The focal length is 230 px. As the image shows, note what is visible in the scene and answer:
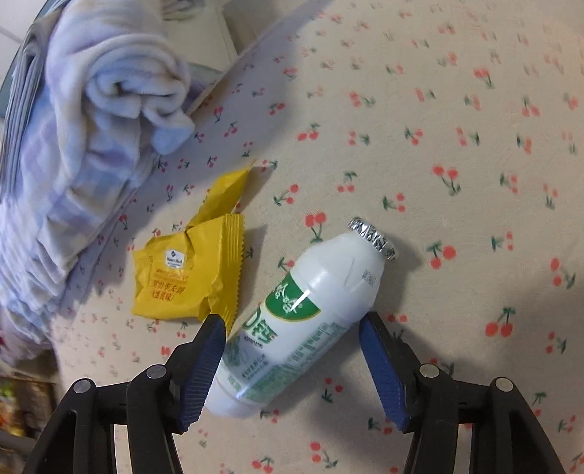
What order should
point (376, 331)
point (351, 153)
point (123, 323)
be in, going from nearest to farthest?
1. point (376, 331)
2. point (351, 153)
3. point (123, 323)

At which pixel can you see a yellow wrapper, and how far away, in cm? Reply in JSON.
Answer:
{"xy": [190, 270], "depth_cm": 14.3}

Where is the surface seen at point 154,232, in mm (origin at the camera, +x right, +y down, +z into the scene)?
(-112, -9, 187)

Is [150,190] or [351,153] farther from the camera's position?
[150,190]

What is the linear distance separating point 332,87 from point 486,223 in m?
0.121

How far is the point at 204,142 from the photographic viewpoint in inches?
7.20

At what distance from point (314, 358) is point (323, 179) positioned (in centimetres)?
8.8

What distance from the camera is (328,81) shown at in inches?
5.61

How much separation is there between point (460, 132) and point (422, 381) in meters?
0.116

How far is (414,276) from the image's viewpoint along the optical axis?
0.099 meters

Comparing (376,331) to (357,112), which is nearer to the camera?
(376,331)

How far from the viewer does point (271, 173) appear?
146 mm

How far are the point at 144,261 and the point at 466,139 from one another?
0.727 feet

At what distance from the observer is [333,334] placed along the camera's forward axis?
9.4 centimetres

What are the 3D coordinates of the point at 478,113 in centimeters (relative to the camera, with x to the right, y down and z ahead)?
(10.1, -6.9, 9.5)

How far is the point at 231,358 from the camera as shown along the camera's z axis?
102mm

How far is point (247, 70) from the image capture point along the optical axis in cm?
18.2

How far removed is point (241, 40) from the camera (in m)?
0.726
